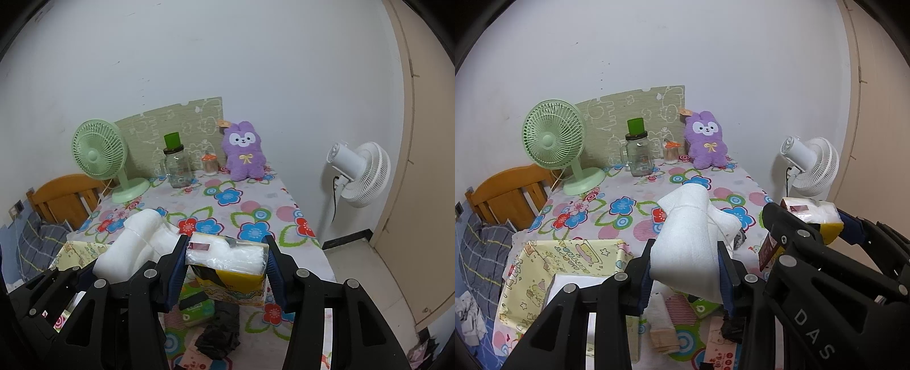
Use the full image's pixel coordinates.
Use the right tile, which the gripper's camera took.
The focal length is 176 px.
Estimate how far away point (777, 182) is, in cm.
88.5
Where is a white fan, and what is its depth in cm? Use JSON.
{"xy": [810, 168], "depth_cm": 60.9}
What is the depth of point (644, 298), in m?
0.074
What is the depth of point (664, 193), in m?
0.480
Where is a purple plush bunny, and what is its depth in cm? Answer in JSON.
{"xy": [707, 141], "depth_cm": 56.0}
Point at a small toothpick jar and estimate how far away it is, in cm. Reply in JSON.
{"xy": [670, 152], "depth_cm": 60.4}
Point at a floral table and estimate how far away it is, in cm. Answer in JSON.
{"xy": [631, 205], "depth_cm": 44.5}
